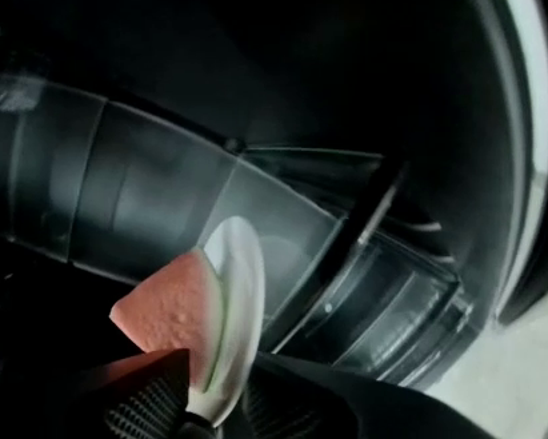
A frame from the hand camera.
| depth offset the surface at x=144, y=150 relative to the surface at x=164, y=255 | -6 cm |
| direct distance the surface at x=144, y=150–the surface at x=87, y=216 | 15 cm |
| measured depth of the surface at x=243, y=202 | 31 cm |
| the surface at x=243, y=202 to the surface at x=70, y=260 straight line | 33 cm |
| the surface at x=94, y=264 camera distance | 26 cm |
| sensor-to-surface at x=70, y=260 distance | 23 cm |
